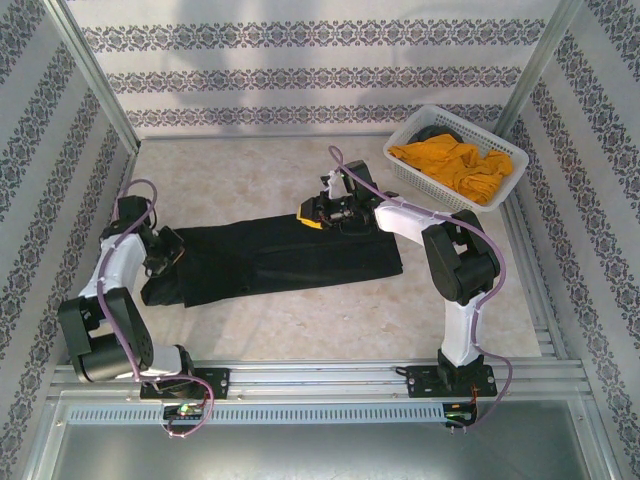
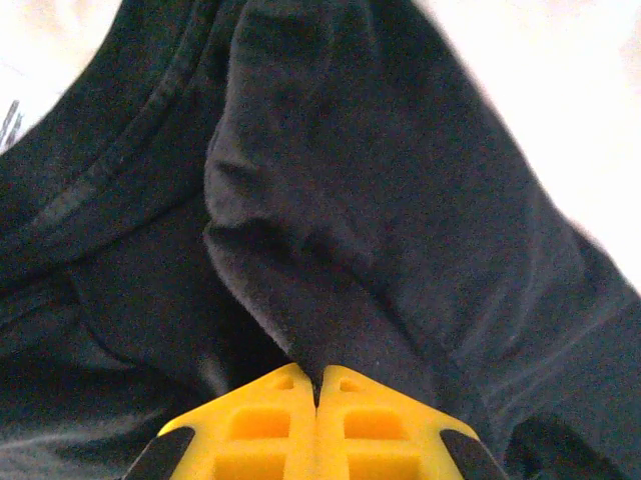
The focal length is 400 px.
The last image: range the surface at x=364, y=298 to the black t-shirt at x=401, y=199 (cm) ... 4.3
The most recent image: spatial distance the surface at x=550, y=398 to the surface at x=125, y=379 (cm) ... 23.2
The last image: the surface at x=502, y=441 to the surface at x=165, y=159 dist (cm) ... 22.2
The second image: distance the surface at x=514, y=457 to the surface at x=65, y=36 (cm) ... 28.7
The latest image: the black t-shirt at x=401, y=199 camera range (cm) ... 16.2
